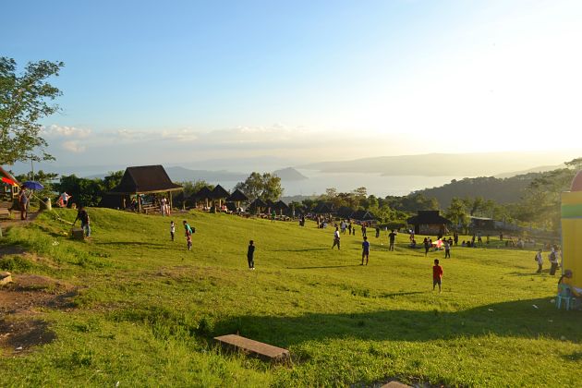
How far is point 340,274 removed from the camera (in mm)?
18891

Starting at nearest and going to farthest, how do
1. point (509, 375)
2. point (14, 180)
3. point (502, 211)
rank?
point (509, 375)
point (14, 180)
point (502, 211)

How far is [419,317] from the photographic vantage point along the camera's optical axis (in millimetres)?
11742

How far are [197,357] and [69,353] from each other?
2.08 m

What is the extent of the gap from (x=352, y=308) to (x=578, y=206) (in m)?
8.71

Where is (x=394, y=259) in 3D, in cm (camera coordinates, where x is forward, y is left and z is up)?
(2520, -625, -392)

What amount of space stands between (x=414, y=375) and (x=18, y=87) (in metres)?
22.8

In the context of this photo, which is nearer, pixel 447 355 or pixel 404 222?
pixel 447 355

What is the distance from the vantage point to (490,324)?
36.6 ft

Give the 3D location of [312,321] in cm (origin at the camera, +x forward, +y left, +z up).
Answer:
(1012, -52, -309)

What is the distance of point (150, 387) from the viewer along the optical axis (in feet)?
19.3

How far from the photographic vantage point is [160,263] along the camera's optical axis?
16.8 metres

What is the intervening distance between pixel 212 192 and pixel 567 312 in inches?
1400

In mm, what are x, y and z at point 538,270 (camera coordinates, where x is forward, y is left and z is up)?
(23344, -13762, -4244)

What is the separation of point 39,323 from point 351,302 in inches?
324

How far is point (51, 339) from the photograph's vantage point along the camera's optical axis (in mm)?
7660

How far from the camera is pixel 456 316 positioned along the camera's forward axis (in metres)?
12.2

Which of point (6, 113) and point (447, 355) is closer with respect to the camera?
point (447, 355)

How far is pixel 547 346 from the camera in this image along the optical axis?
9117 millimetres

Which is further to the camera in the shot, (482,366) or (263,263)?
(263,263)

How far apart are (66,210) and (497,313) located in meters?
23.1

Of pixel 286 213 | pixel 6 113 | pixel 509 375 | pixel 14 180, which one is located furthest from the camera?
pixel 286 213

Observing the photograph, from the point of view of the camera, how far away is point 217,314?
9.80 m
